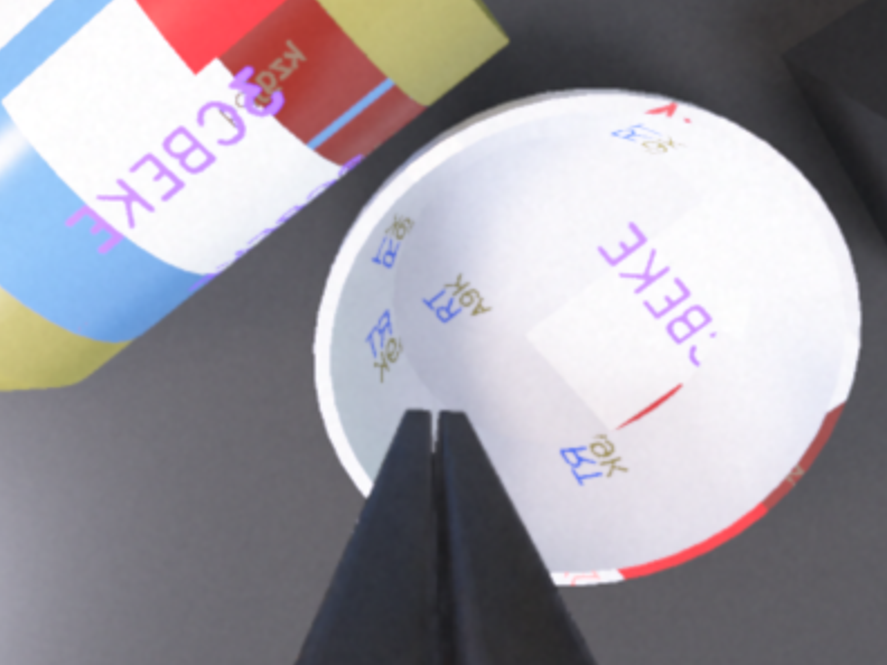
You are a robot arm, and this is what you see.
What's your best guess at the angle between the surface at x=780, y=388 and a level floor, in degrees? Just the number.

70

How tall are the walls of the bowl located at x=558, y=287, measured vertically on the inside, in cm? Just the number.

2.7

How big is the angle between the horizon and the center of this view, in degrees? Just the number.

65

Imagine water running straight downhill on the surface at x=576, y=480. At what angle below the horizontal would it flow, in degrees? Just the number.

58

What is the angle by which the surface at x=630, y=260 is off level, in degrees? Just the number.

0

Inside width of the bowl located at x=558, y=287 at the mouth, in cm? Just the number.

8.3

